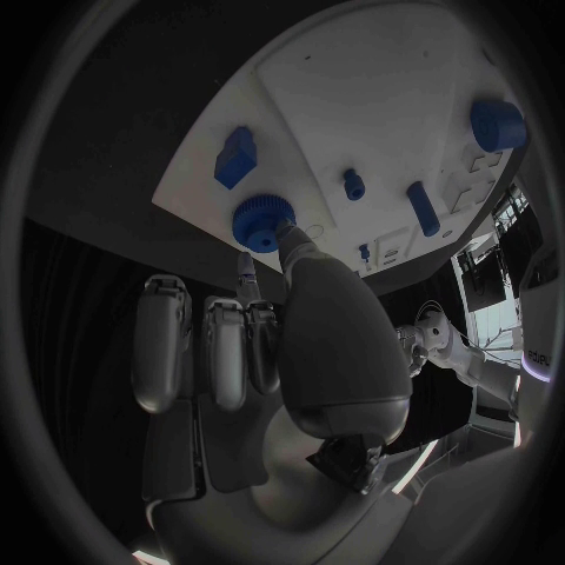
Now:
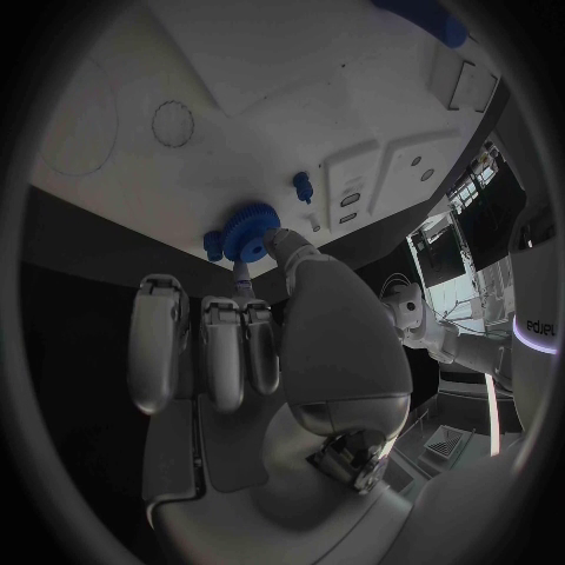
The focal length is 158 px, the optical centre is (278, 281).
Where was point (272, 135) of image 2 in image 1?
[354, 233]
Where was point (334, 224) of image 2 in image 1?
[380, 265]
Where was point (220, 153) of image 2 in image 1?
[329, 240]
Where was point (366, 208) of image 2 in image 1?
[403, 254]
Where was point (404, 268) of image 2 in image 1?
[446, 292]
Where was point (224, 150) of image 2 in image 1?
[331, 239]
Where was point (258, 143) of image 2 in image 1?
[347, 236]
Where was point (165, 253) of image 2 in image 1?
[273, 276]
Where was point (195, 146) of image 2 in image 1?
[319, 237]
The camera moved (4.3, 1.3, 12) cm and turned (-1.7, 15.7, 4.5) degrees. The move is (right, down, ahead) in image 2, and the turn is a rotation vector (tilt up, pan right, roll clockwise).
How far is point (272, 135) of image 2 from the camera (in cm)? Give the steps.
In image 1: (354, 233)
Lens distortion: too large to triangulate
Estimated depth ≈ 8.4 cm
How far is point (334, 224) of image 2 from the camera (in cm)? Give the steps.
In image 1: (380, 265)
Lens distortion: too large to triangulate
Estimated depth ≈ 19.7 cm
